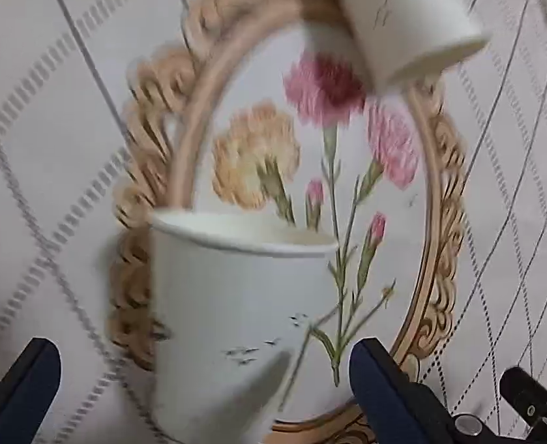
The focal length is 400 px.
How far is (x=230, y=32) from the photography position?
0.655 ft

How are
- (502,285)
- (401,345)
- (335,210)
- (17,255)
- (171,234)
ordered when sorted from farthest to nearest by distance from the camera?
(502,285) > (401,345) > (335,210) > (17,255) > (171,234)

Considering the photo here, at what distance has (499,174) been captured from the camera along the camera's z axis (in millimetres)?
284

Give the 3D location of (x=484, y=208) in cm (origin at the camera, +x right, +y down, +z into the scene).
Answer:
(16.4, -1.0, 27.7)

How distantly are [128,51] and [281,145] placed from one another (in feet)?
0.311

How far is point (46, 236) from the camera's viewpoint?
168mm

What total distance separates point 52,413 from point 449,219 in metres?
0.275

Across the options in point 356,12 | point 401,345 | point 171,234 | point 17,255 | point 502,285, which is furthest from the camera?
point 502,285

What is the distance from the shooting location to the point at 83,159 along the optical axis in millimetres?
174

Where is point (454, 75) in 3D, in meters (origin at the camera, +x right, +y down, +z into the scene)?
(0.139, -0.107, 0.264)

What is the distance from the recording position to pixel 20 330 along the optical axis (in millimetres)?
163

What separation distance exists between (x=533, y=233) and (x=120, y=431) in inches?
14.10

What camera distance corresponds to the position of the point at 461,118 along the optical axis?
26.6 cm

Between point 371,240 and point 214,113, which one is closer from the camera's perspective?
point 214,113

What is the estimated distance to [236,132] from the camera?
202mm

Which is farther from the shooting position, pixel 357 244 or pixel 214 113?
pixel 357 244

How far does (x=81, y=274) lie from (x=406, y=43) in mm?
193

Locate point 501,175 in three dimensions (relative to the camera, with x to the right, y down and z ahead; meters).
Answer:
(0.188, -0.037, 0.286)

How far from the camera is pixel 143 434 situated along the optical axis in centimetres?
18.8

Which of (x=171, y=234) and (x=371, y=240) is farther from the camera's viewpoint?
(x=371, y=240)

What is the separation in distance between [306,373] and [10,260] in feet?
0.569

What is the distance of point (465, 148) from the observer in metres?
0.267

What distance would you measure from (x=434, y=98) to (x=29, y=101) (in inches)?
9.90
